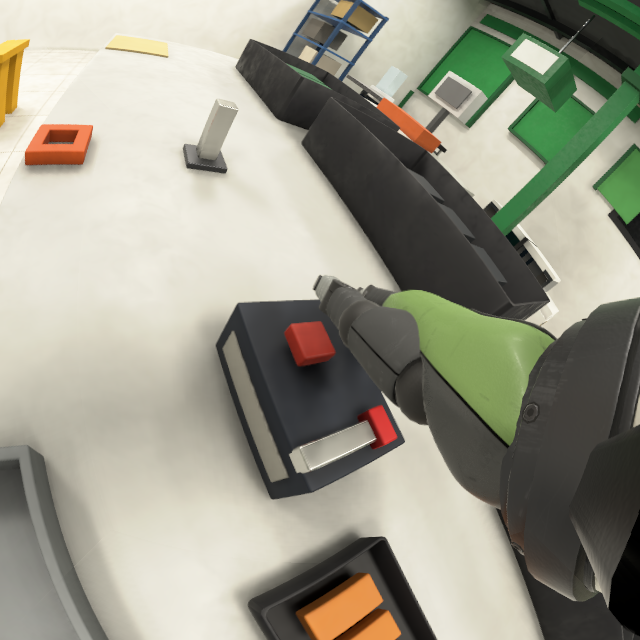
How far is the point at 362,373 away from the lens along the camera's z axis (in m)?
0.227

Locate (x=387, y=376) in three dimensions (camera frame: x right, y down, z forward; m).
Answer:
(0.021, 0.018, 0.094)

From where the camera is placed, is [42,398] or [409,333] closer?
[409,333]

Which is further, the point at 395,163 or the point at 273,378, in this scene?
the point at 395,163

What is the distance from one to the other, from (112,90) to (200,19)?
456.2 cm

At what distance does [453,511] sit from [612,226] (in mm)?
4990

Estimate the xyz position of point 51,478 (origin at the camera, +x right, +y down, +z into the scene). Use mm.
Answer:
(-164, 97, 121)

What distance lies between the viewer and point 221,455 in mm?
195

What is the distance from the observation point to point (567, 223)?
339.6cm

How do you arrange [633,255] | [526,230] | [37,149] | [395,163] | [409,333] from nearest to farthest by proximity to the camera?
[409,333], [37,149], [395,163], [633,255], [526,230]

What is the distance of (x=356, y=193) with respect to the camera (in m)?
0.500

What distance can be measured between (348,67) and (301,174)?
4.206 m

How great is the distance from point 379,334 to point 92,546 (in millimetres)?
202

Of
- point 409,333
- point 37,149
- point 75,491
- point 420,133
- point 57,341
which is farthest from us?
point 420,133

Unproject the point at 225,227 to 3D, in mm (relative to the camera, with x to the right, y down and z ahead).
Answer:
(-107, -105, 329)

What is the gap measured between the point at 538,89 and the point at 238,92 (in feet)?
10.800

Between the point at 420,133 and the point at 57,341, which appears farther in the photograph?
the point at 420,133

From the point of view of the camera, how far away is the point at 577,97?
272.3 centimetres

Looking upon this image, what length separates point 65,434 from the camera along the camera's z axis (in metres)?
0.141

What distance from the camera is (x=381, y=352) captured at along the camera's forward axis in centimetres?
9.8

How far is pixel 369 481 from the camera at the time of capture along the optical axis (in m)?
0.243

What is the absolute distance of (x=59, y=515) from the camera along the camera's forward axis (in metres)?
0.111

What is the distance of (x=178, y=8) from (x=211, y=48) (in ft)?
2.887
